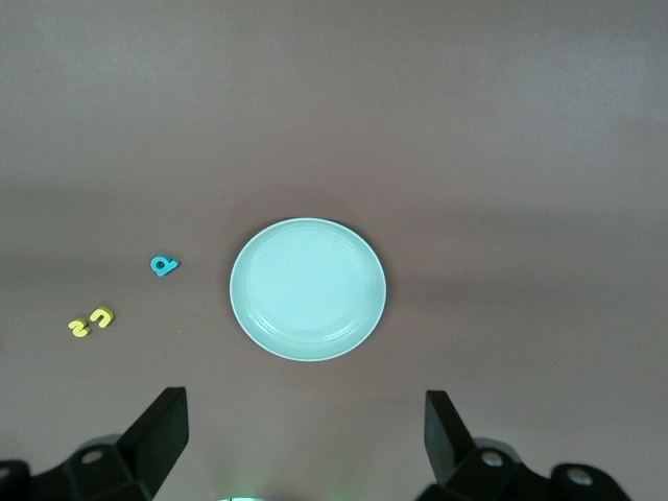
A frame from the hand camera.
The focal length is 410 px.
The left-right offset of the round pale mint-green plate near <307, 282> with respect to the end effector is 24mm left.
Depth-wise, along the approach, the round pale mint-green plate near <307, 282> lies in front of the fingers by 368mm.
